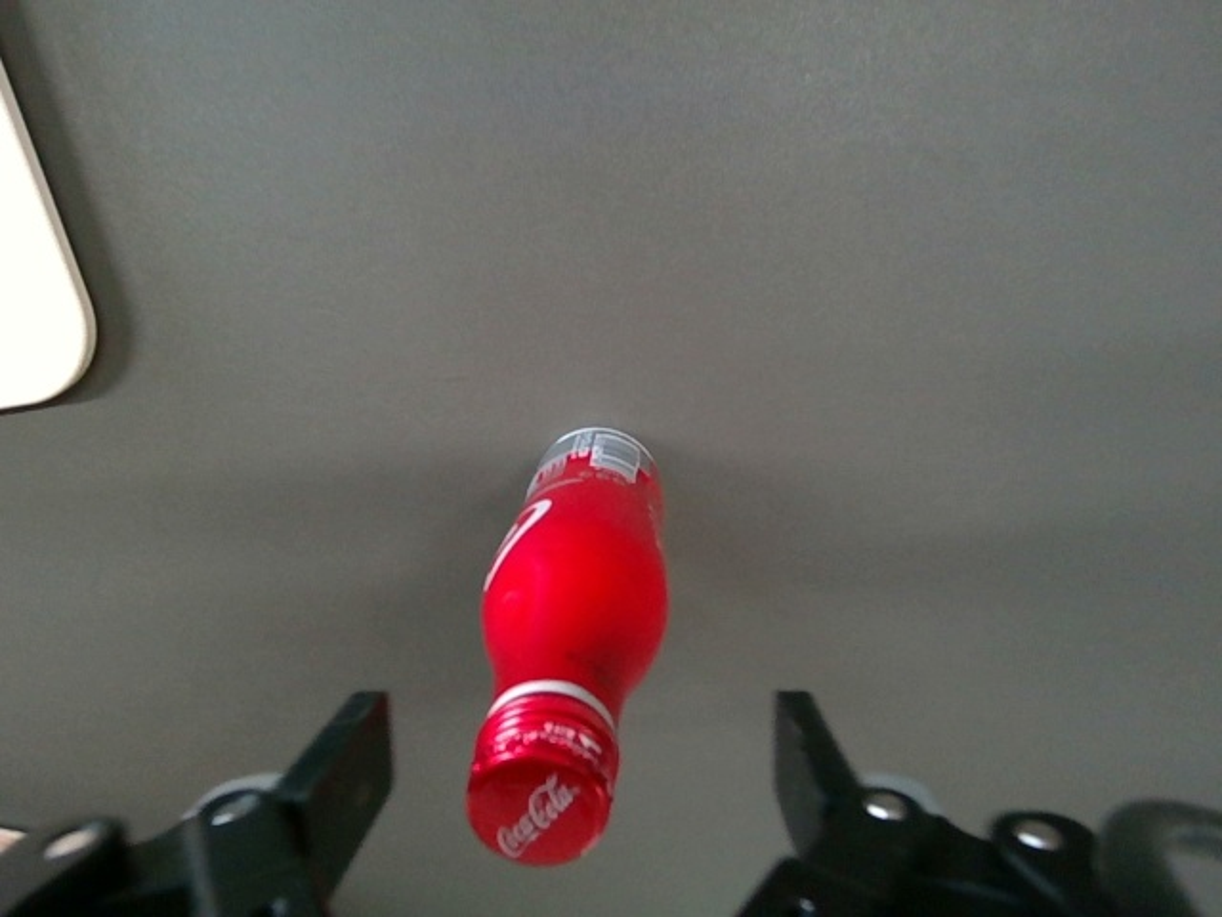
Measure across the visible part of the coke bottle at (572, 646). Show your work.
Real size: about 4.0 cm
Edges: (486, 640), (657, 653)
Apparent size = sqrt((657 - 486)^2 + (653 - 640)^2) = 171 px
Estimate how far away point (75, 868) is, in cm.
8.9
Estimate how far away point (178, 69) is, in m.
0.255
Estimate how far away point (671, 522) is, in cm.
30.2
